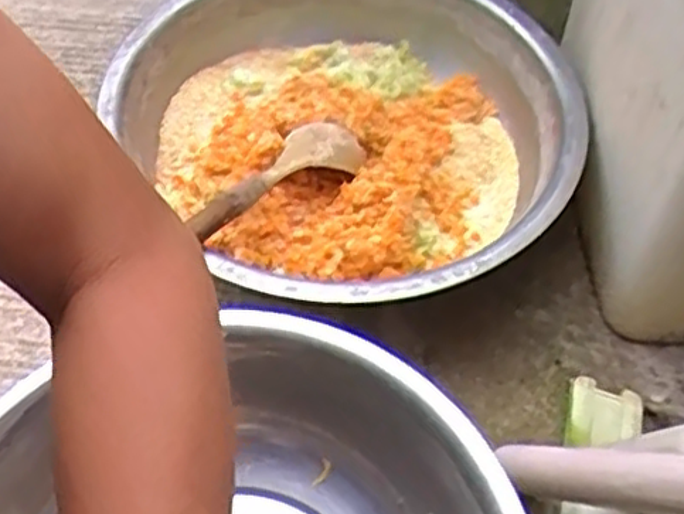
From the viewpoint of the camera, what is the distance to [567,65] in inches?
30.95

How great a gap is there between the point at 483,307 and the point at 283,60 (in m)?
0.311

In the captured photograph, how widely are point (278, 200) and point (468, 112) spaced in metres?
0.219

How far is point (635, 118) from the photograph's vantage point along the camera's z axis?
626 mm

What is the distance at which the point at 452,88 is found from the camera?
82.8 cm

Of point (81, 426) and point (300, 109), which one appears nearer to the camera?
point (81, 426)

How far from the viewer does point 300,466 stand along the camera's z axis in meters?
0.635

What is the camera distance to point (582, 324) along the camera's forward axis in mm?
725

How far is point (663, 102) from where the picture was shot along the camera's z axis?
57.2 centimetres

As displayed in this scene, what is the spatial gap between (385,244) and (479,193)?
0.416 feet

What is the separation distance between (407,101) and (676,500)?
46.6 centimetres

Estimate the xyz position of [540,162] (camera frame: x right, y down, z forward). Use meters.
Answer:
(0.165, -0.079, 0.735)

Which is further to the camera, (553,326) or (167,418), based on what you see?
(553,326)

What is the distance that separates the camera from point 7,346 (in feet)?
2.211

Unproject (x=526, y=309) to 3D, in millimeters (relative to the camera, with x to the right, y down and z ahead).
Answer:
(151, 43, 724)

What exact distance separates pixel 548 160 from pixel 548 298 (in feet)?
0.371

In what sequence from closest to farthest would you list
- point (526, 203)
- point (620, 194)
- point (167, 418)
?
point (167, 418), point (620, 194), point (526, 203)

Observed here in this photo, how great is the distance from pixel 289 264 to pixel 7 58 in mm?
401

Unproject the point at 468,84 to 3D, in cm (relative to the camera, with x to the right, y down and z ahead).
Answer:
(11.8, -16.2, 82.0)

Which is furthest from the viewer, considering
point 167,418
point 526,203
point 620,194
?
point 526,203

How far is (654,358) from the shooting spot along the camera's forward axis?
2.331ft

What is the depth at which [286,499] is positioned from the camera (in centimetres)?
62.8

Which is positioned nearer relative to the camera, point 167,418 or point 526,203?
point 167,418
